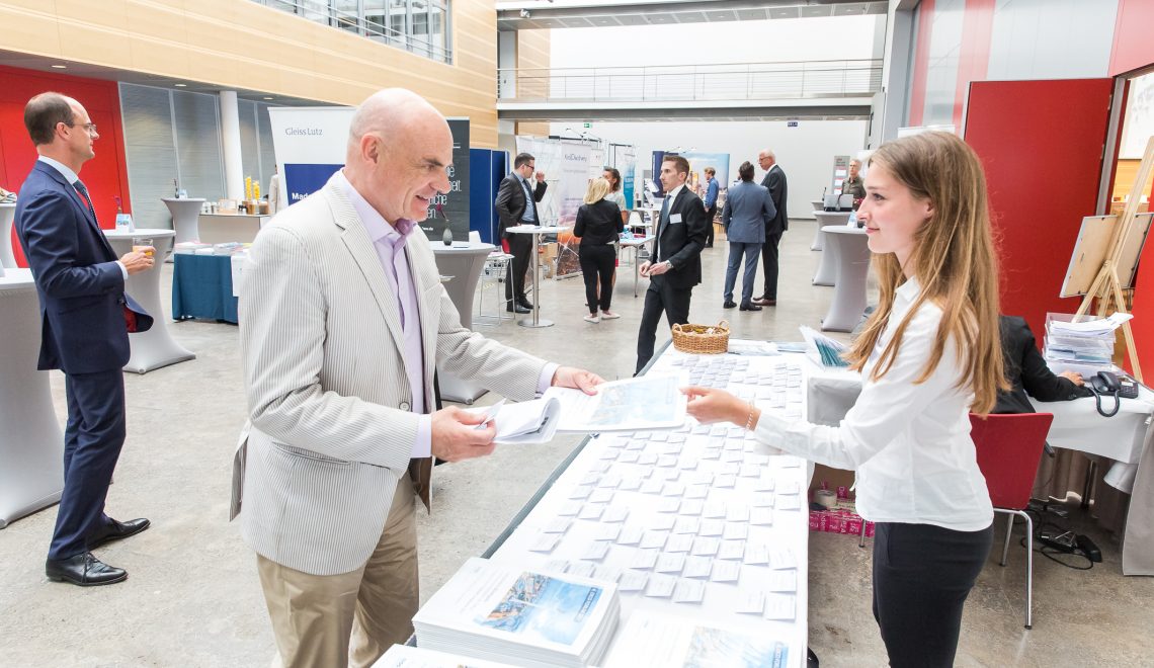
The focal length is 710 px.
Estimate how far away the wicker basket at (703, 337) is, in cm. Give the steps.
Edges: (671, 340), (729, 336)
Actual size across the view ≈ 27.2 cm
Apparent size = sqrt((729 - 671)^2 + (340 - 336)^2) = 58 px
Distance = focal length * actual size / apparent size = 710 * 27.2 / 58 = 333.0 cm
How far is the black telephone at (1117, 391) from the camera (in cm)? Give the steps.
Edges: (1088, 387), (1139, 387)
Actual size across the view ≈ 20.9 cm
Apparent size = 1139 - 1088 = 51 px
Distance = focal length * actual size / apparent size = 710 * 20.9 / 51 = 291.0 cm
